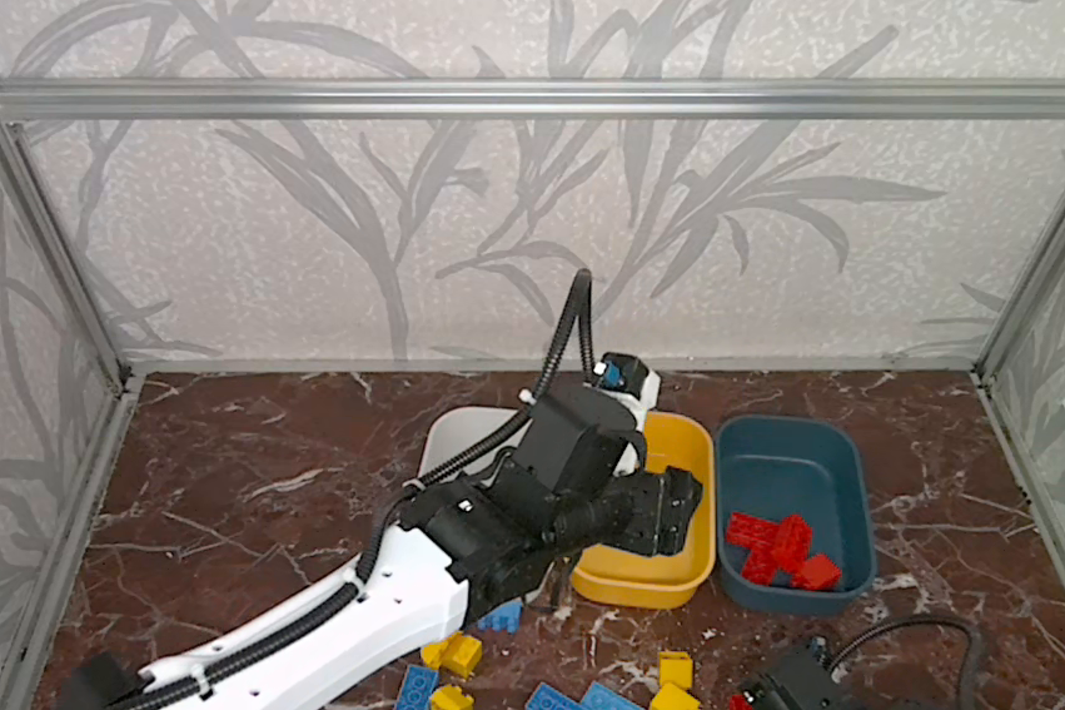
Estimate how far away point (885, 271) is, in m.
1.164
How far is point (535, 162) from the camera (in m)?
1.044
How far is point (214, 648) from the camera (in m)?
0.481
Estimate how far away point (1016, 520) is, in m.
1.086
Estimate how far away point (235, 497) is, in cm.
110.1
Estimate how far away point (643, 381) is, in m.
0.699
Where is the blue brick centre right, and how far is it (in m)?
(602, 704), 0.930 m
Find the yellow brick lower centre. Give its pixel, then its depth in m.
(673, 706), 0.903 m
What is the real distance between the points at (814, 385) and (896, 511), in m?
0.211
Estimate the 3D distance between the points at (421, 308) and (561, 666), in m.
0.509
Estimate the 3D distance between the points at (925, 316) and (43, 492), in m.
1.142
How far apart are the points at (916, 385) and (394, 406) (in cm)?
68.9
